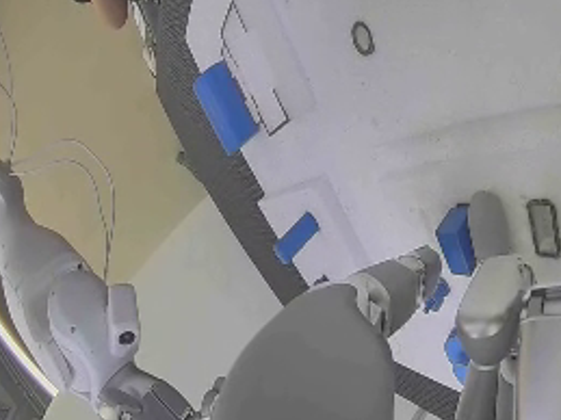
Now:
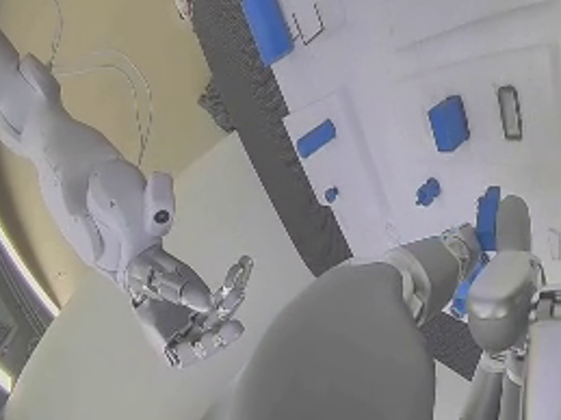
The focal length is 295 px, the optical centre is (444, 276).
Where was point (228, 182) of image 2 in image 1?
[214, 245]
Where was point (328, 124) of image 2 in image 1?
[308, 218]
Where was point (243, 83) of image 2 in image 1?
[213, 160]
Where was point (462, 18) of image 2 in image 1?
[476, 112]
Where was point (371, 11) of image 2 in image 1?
[346, 95]
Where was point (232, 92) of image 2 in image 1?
[204, 167]
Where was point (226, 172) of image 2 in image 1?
[211, 234]
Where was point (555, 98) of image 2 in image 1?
out of view
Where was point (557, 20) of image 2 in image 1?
out of view
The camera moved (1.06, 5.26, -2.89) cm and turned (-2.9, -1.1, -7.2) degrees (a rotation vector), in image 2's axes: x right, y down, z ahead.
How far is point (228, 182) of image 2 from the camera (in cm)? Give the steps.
In image 1: (214, 245)
Lens distortion: too large to triangulate
Depth by eye ≈ 117.5 cm
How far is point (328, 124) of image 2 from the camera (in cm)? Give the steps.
In image 1: (308, 218)
Lens distortion: too large to triangulate
Depth by eye ≈ 24.1 cm
